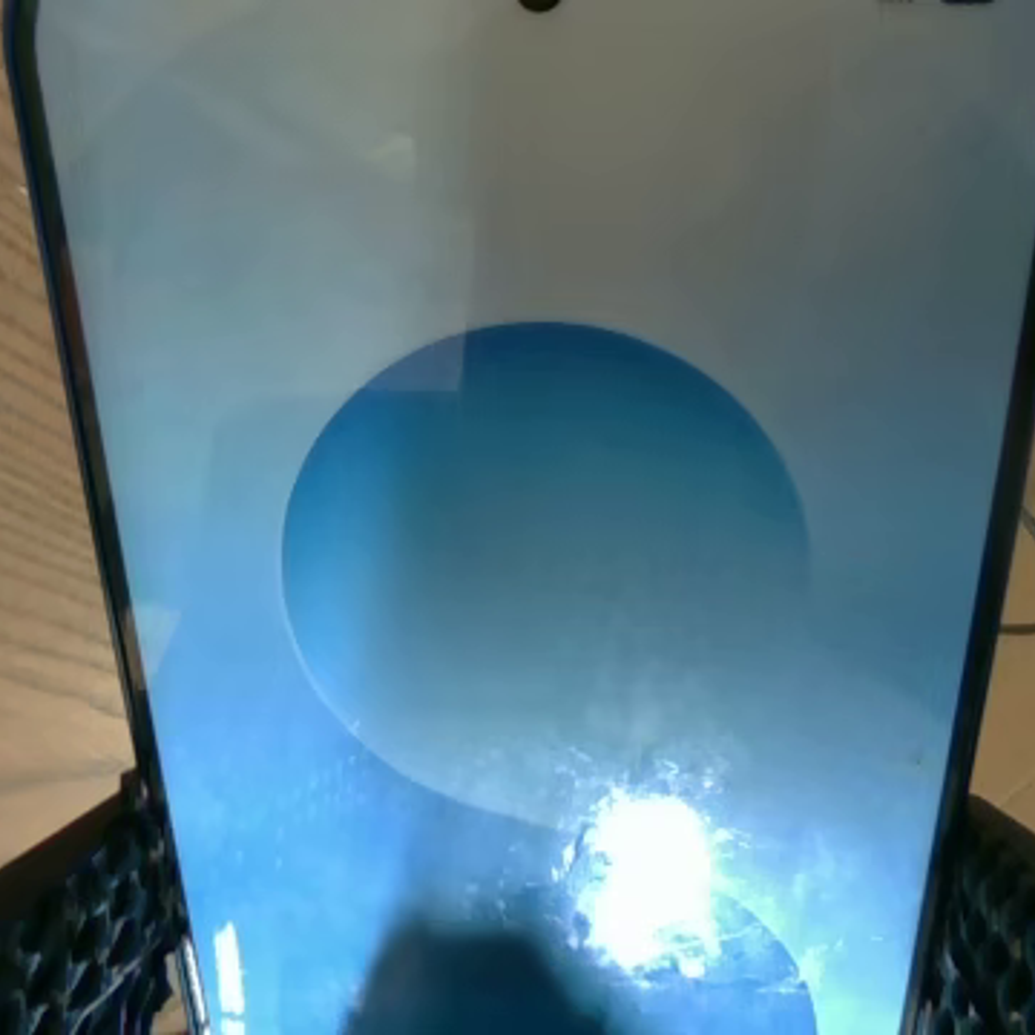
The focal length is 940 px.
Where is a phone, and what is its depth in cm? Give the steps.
Location: (559, 286)
Endpoints: (93, 517), (1013, 517)
Size in the image = 1013 − 93 = 920 px
Physical size ≈ 7.5 cm
Depth = focal length × physical size ÷ size in the image = 940 × 7.5 ÷ 920 = 7.7 cm
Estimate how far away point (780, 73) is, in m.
0.063
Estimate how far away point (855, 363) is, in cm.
7.1
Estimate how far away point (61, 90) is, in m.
0.067
